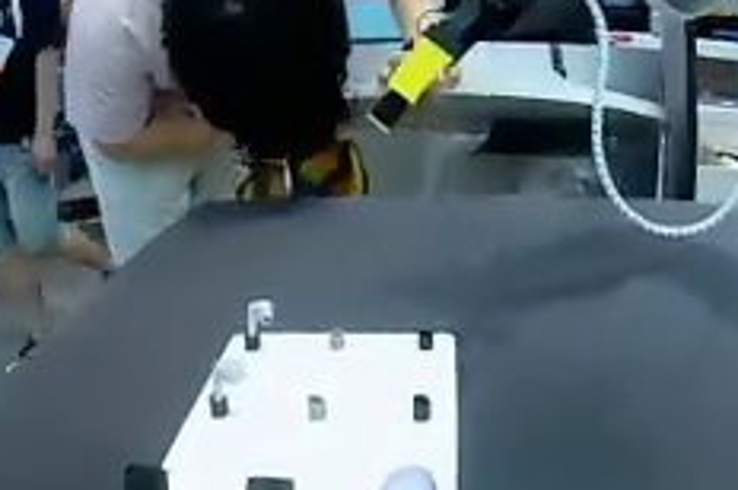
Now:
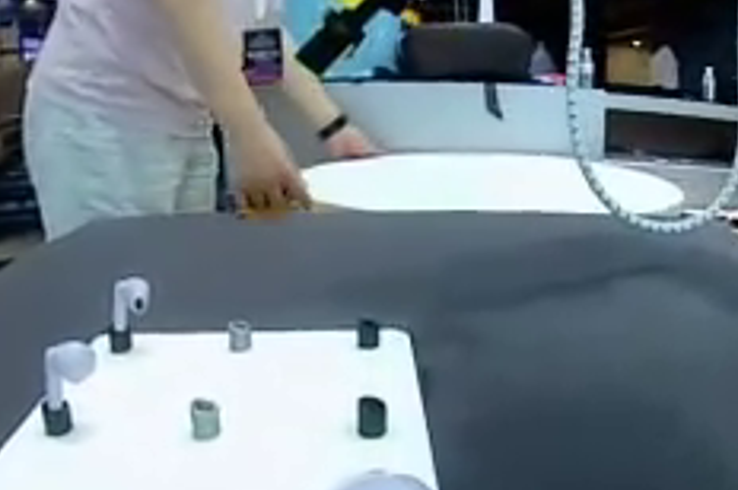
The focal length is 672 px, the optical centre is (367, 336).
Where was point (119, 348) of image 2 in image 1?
[251, 347]
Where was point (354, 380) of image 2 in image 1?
[413, 377]
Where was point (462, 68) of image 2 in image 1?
[529, 30]
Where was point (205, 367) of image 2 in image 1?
[312, 363]
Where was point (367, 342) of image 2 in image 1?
[424, 344]
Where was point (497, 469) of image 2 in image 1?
[499, 446]
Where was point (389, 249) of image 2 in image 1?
[449, 242]
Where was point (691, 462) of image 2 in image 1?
[629, 449]
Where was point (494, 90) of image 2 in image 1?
[558, 50]
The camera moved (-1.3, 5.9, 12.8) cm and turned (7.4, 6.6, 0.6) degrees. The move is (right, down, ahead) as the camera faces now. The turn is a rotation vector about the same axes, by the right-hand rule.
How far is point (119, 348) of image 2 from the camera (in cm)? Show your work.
In image 1: (251, 347)
Lens distortion: too large to triangulate
Estimated depth ≈ 30.4 cm
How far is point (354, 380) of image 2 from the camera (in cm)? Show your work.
In image 1: (413, 377)
Lens distortion: small
Corrected for the turn = (413, 377) rotated by (-7.4, -6.6, -0.6) degrees = (336, 465)
Disparity in y = 465 - 380 = 85 px
Pixels from centre = 465 - 336 = 129 px
Depth = (focal length × move down - pixels from centre × move ahead) / disparity = (672 × 5.9 - 129 × 12.8) / 85 = (3964.8 - 1651.2) / 85 = 2313.6 / 85 = 27.2 cm
